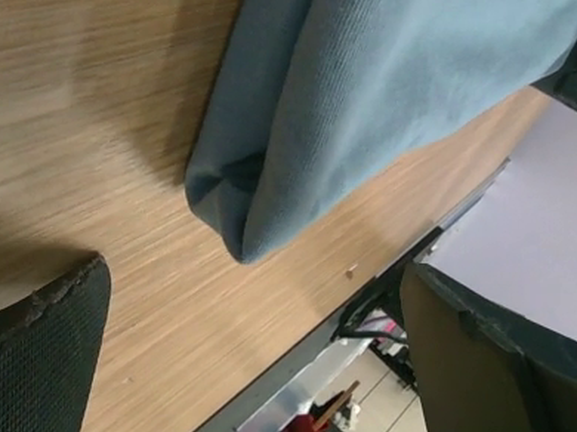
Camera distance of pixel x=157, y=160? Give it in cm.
Seen from the camera, pixel x=157, y=160 lies at a depth of 13.5 centimetres.
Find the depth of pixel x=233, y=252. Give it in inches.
Pixel x=233, y=252 sits 5.5 inches from the camera.
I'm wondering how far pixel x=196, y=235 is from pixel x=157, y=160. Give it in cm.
From pixel x=157, y=160 to pixel x=196, y=235 it is 5.1 centimetres.
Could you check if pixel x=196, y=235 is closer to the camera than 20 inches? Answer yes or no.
Yes
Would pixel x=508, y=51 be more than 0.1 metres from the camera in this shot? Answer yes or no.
Yes
